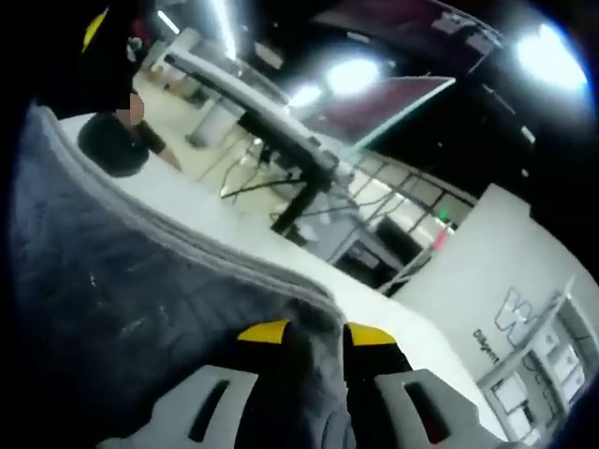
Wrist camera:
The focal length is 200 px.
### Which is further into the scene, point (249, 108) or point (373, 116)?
From the camera's viewpoint, the farther of point (249, 108) and point (373, 116) is point (373, 116).

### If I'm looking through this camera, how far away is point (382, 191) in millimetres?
Point (382, 191) is at a depth of 4306 mm.

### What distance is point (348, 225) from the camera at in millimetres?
The image puts point (348, 225) at a depth of 2074 mm.

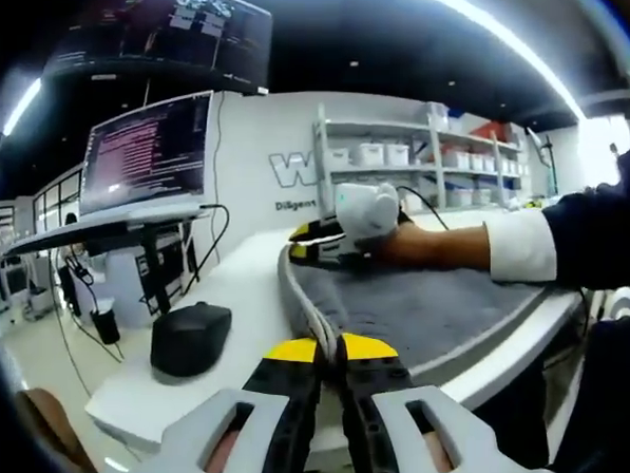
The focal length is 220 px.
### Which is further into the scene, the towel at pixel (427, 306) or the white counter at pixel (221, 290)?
From the camera's viewpoint, the farther of the towel at pixel (427, 306) and the white counter at pixel (221, 290) is the white counter.

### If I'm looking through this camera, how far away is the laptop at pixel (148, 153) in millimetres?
The laptop at pixel (148, 153) is at a depth of 326 mm.

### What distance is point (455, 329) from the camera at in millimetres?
The image puts point (455, 329) at a depth of 123 mm.

